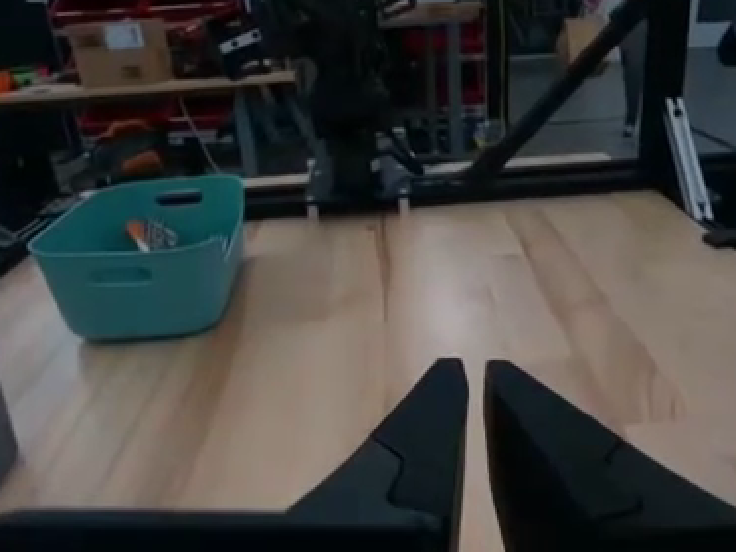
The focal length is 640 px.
For this photo, is point (x=64, y=179) or point (x=624, y=248) closer to the camera? Reply in plain English. Answer: That would be point (x=624, y=248).
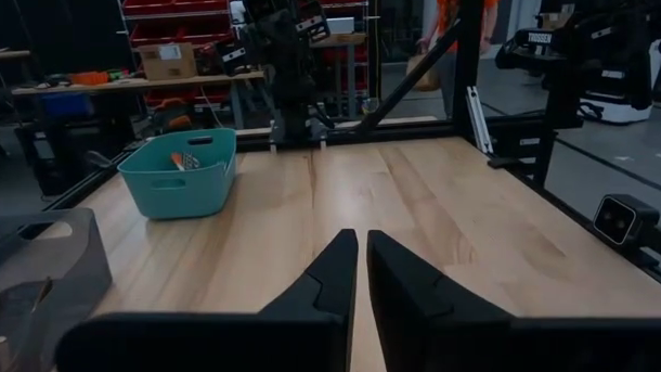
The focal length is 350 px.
For this photo, is point (x=154, y=42) or point (x=470, y=272) closer to the camera? Reply in plain English. Answer: That would be point (x=470, y=272).
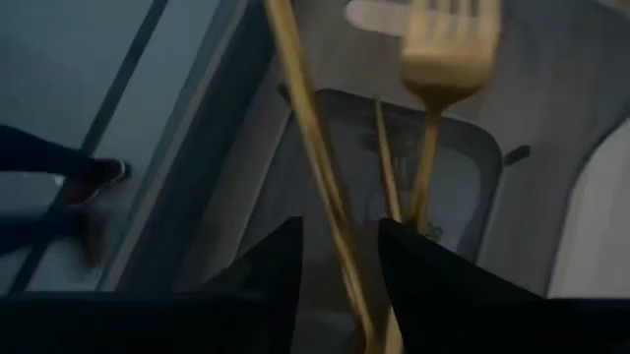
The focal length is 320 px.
For this photo, is point (x=159, y=93) or point (x=515, y=46) closer to the camera? Reply in plain English. Answer: That would be point (x=515, y=46).
